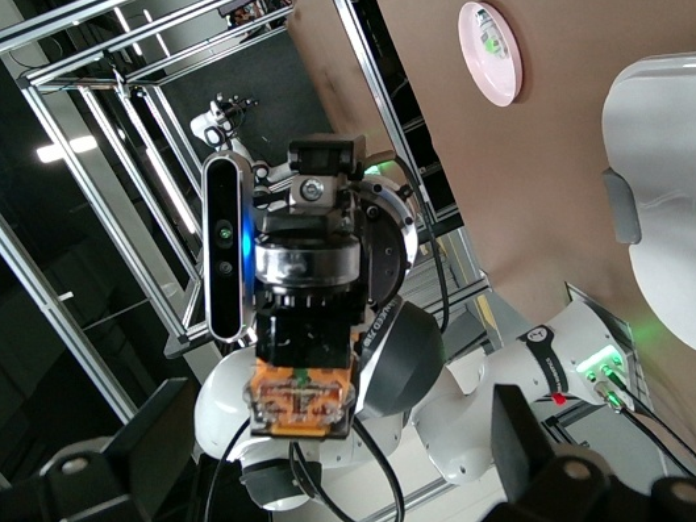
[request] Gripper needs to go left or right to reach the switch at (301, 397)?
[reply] Left.
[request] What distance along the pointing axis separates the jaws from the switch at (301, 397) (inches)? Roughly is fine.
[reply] Roughly 4 inches ahead of the tips.
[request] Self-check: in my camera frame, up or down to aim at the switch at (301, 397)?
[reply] Down, in its own frame.
